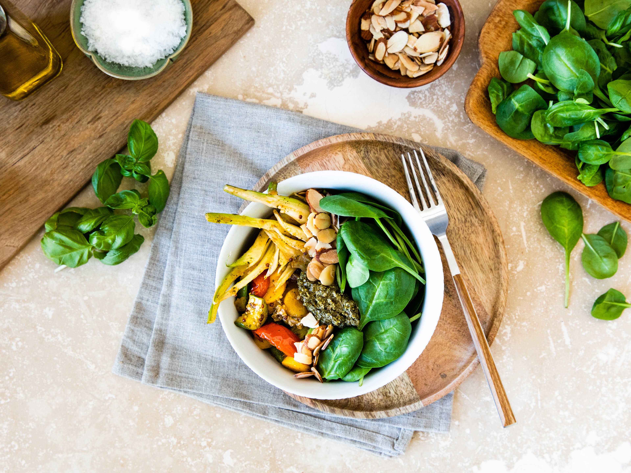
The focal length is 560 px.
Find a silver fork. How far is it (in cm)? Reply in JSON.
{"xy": [469, 309], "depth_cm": 39.0}
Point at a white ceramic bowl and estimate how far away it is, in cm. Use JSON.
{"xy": [418, 330], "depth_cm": 36.5}
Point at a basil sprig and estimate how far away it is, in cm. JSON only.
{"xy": [103, 220], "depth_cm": 41.8}
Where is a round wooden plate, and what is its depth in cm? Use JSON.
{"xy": [464, 244], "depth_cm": 41.2}
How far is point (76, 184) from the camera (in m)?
0.437
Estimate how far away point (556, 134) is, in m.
0.406
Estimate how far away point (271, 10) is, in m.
0.454
